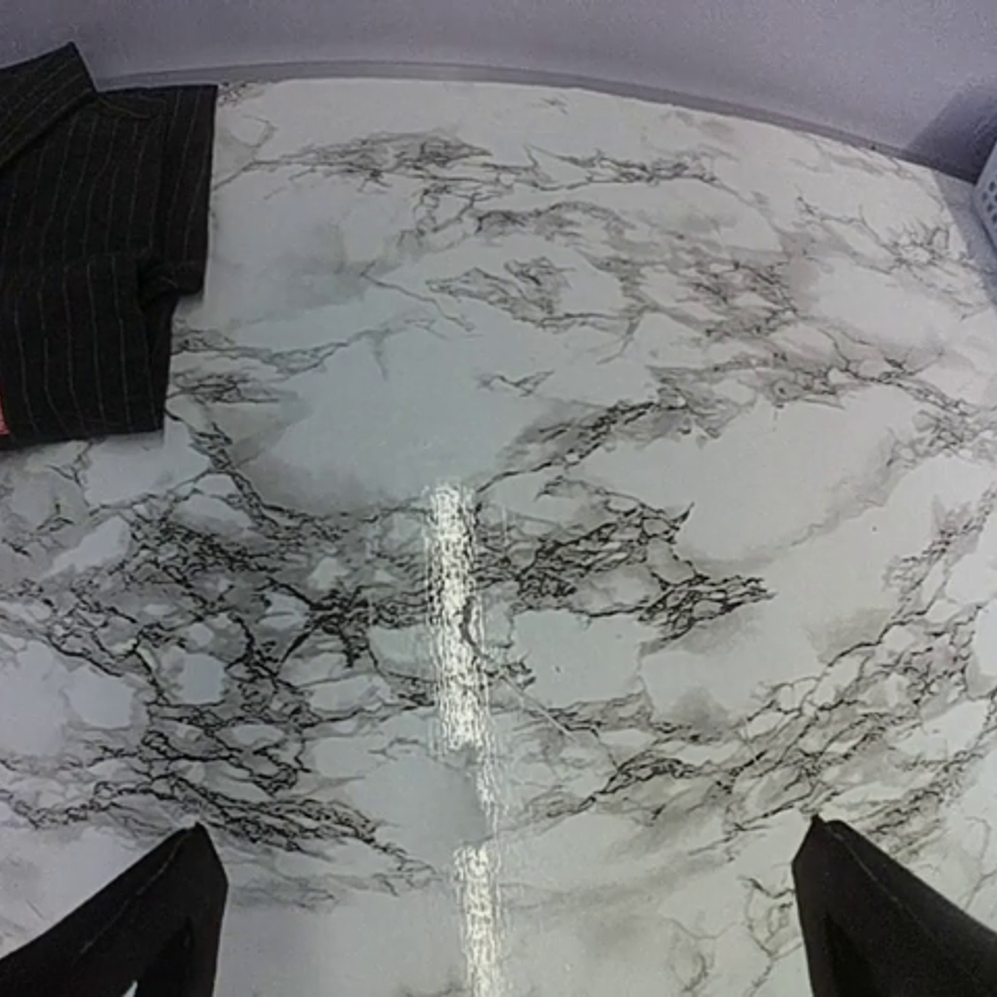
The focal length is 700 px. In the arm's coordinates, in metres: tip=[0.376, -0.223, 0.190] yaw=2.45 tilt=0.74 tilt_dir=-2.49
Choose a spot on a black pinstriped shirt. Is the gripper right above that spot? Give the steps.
Black pinstriped shirt: pixel (17, 212)
Spot straight below the gripper: (420, 777)
Gap right in the picture ≈ -0.213 m
Gap up in the picture ≈ 0.246 m
Picture right, in the arm's axes = (cos(yaw), sin(yaw)) = (cos(2.45), sin(2.45)) = (-0.770, 0.638)
Picture up, in the arm's axes = (-sin(yaw), cos(yaw)) = (-0.638, -0.770)
Move = gap right * picture right + gap up * picture up = -0.213 * (-0.770, 0.638) + 0.246 * (-0.638, -0.770) = (0.007, -0.325) m
Goal = tip + move = (0.376, -0.223) + (0.007, -0.325) = (0.383, -0.548) m
Distance to move = sqrt(0.007^2 + (-0.325)^2) = 0.325 m
Lined up (within 0.02 m)? 0.325 >= 0.02, so no
